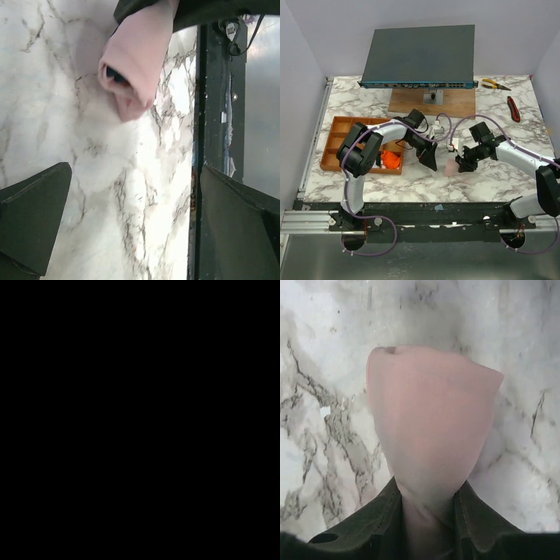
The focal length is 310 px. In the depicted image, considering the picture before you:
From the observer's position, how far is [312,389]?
0.183 metres

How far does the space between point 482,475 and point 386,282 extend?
0.117m

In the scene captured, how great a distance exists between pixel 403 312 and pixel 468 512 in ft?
0.384

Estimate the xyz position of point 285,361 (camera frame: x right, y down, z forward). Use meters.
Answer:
(-0.078, -0.033, 0.184)

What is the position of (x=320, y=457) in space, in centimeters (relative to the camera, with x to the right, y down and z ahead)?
(-6.0, 2.3, 18.9)

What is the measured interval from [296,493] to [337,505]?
2.8cm

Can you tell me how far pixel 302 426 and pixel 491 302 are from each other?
0.128m

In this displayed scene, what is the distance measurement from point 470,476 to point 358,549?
0.121 meters

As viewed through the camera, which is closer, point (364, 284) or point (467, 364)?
point (467, 364)

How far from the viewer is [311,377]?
7.18 inches

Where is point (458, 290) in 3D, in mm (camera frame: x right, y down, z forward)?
(20, -67, 160)

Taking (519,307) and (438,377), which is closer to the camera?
(438,377)

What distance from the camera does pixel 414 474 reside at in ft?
0.354

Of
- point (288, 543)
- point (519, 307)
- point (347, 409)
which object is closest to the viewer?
point (288, 543)

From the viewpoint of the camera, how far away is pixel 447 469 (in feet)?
0.348

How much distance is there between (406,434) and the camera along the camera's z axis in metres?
0.110

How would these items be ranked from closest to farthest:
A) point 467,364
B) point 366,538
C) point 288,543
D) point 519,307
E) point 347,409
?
point 288,543
point 366,538
point 467,364
point 519,307
point 347,409

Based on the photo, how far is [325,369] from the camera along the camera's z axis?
7.09 inches

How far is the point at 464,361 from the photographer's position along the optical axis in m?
0.105

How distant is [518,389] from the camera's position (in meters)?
0.161

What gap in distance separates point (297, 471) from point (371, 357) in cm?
9.7

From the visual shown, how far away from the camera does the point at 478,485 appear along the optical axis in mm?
173
